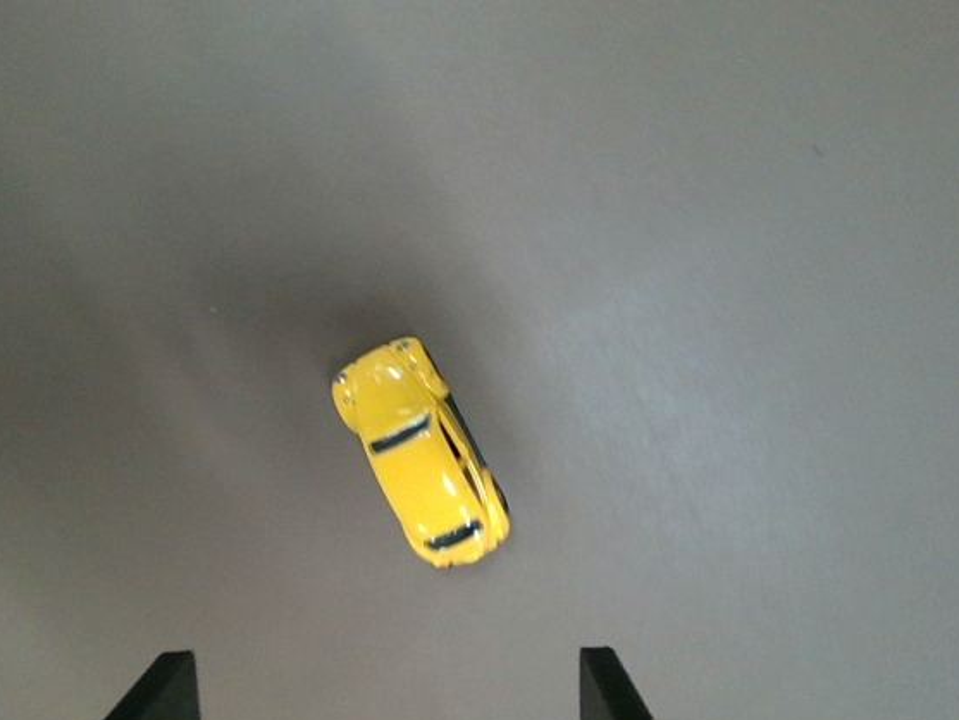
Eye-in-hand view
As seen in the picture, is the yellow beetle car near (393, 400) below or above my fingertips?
above

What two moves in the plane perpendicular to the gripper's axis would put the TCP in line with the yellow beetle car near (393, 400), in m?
left: 0.005 m and up: 0.053 m

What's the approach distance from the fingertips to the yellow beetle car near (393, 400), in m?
about 0.115 m

